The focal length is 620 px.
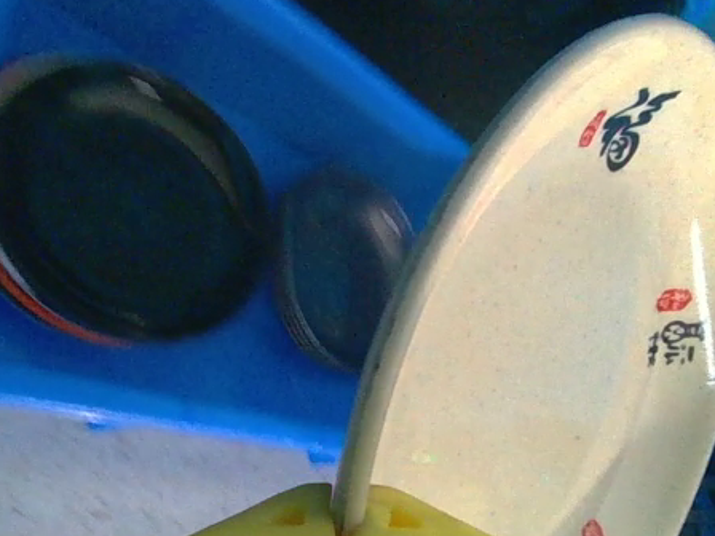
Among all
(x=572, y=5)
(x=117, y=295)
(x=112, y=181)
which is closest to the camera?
(x=117, y=295)

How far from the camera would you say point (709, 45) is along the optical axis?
117 millimetres

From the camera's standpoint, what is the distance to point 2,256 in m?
0.252

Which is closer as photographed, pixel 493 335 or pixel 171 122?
pixel 493 335

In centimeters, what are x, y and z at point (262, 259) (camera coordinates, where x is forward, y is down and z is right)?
(35.1, -0.5, -5.4)

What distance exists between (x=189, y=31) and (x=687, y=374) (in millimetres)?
306

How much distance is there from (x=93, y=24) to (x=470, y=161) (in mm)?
337

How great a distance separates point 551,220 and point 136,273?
8.94 inches

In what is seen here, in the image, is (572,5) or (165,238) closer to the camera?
(165,238)

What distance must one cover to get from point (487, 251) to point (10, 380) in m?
0.157

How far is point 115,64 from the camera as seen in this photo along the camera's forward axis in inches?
12.35

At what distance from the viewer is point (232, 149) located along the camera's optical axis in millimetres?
353

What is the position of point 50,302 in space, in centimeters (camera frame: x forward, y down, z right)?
(25.9, 1.5, -13.1)

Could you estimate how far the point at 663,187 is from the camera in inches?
5.75

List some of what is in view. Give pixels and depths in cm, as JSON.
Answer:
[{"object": "glossy black round plate", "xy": [120, 200], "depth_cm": 30.8}, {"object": "dark grey round plate", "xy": [335, 271], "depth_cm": 44.6}, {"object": "beige speckled countertop", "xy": [16, 535], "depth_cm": 26.3}, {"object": "cream round plate", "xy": [575, 311], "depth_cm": 14.3}, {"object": "bright blue plastic bin", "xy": [144, 375], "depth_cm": 32.3}]

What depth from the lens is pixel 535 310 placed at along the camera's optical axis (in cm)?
13.2

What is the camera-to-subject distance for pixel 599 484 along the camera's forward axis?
166 millimetres

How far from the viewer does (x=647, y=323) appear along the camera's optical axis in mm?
164
